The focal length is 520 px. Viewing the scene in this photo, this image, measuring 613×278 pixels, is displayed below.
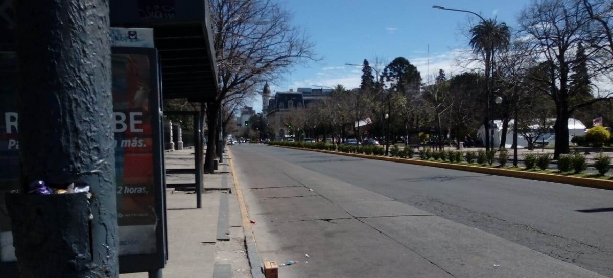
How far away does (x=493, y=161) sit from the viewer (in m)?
24.7

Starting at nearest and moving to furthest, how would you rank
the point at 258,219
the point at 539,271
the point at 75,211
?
the point at 75,211
the point at 539,271
the point at 258,219

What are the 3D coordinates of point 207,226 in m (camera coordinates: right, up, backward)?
(-1.89, -1.67, -10.02)

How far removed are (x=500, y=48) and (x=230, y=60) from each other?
16.9m

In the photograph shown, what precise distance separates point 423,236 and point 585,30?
1937 cm

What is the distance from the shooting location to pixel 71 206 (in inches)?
68.7

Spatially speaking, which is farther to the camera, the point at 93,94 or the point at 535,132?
the point at 535,132

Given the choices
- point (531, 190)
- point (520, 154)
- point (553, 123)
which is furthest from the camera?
point (553, 123)

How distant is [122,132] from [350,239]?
17.3 feet

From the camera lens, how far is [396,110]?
64938 millimetres

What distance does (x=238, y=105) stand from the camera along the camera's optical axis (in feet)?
126

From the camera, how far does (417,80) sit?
77125 mm

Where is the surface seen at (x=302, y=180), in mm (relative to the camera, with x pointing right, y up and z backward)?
(-171, -1620, -20609)

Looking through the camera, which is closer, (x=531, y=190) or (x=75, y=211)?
(x=75, y=211)

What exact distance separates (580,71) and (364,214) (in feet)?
62.9

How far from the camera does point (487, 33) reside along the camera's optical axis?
112ft

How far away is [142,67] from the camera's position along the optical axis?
4.52 meters

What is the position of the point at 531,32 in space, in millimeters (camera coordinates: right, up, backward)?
(11349, 5358, -26438)

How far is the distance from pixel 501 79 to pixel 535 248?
72.2ft

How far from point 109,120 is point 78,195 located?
35 cm

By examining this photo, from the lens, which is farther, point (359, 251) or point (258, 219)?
point (258, 219)

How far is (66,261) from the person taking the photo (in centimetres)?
176

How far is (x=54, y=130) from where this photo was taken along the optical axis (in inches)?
68.9
